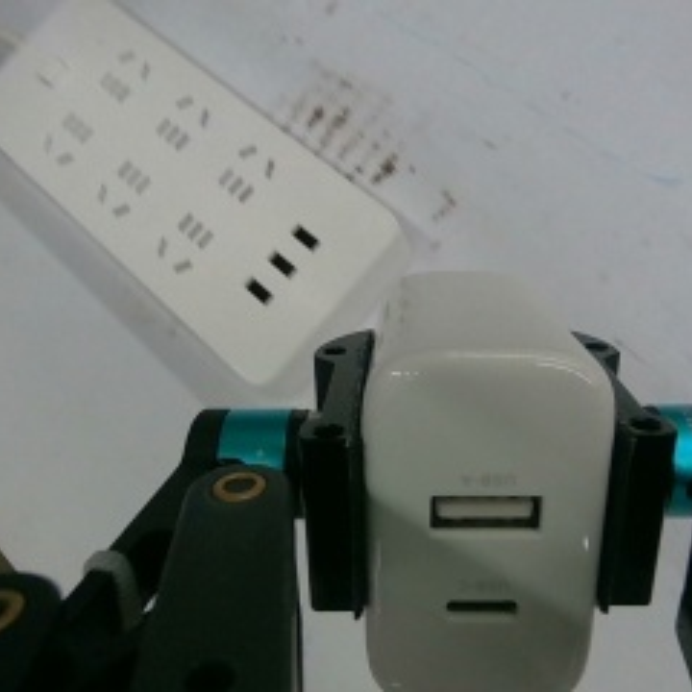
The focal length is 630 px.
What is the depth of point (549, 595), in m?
0.080
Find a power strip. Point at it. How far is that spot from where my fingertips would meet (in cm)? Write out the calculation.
Where the fingertips would meet: at (443, 381), depth ≈ 11.2 cm
Power strip: at (260, 246), depth ≈ 25.0 cm
Forward = object depth - fingertip depth = 25.0 - 11.2 = 13.8 cm
Right of the fingertips ≈ -6.2 cm
Down from the fingertips ≈ -4.6 cm
Straight-line distance = sqrt(forward^2 + right^2 + down^2) = sqrt(13.8^2 + (-6.2)^2 + (-4.6)^2) = 15.8 cm
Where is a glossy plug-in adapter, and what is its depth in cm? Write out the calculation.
Position in the image: (491, 399)
Opposite edges: (367, 482), (606, 482)
Apparent size = 606 - 367 = 239 px
True size ≈ 2.9 cm
Depth = focal length * true size / apparent size = 630 * 2.9 / 239 = 7.6 cm
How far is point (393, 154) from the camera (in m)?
0.281
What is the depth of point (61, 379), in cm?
28.5
